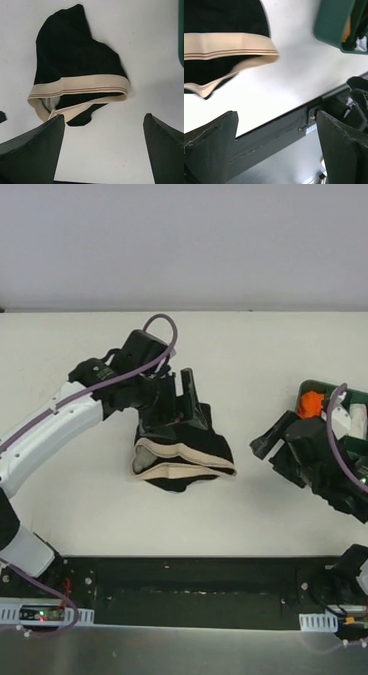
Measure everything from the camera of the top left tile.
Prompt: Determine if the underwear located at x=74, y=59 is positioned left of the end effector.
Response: yep

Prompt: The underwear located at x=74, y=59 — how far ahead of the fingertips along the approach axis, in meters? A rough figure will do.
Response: Still 0.20m.

